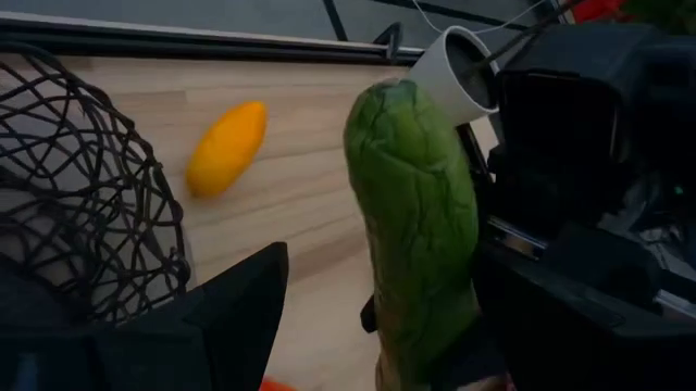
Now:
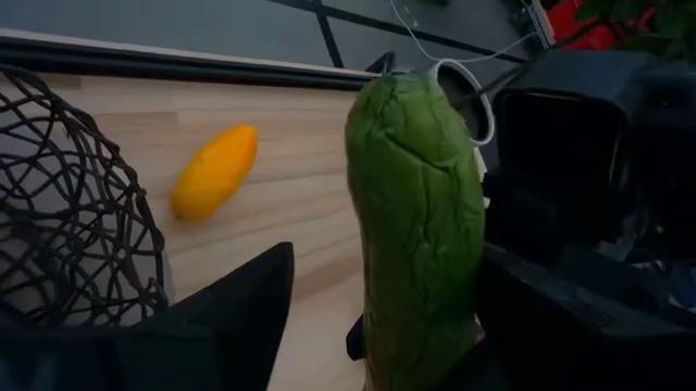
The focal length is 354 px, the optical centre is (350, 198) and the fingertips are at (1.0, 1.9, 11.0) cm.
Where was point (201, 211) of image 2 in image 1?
[215, 188]
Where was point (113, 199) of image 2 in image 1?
[131, 174]
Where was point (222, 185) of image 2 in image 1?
[234, 161]
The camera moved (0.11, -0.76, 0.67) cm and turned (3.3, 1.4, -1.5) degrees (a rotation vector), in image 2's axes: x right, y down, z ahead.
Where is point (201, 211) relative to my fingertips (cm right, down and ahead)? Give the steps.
Same point in image 1: (215, 188)
Lens distortion: small
Corrected for the turn = (215, 188) rotated by (-3.3, -1.4, 1.5) degrees = (205, 205)
Disparity in y = 205 - 211 = -6 px, too small to triangulate
Depth ≈ 32.4 cm
Right of the camera = (x - centre x) × depth / focal length = (201 - 350) × 32.4 / 354 = -13.6 cm
Down from the camera = (y - centre y) × depth / focal length = (211 - 198) × 32.4 / 354 = 1.2 cm
Offset = (right, down, depth) - fingertips = (-13.6, 1.2, 32.4) - (1.0, 1.9, 11.0) = (-14.6, -0.7, 21.4) cm
Between the fingers? no
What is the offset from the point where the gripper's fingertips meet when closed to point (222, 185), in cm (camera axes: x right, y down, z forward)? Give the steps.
Same point in image 1: (234, 161)
Lens distortion: small
Corrected for the turn = (234, 161) rotated by (-3.3, -1.4, 1.5) degrees = (226, 178)
Disparity in y = 178 - 185 = -7 px, too small to triangulate
Depth ≈ 32.9 cm
Right of the camera = (x - centre x) × depth / focal length = (222 - 350) × 32.9 / 354 = -11.9 cm
Down from the camera = (y - centre y) × depth / focal length = (185 - 198) × 32.9 / 354 = -1.2 cm
Offset = (right, down, depth) - fingertips = (-11.9, -1.2, 32.9) - (1.0, 1.9, 11.0) = (-12.9, -3.1, 21.9) cm
Between the fingers? no
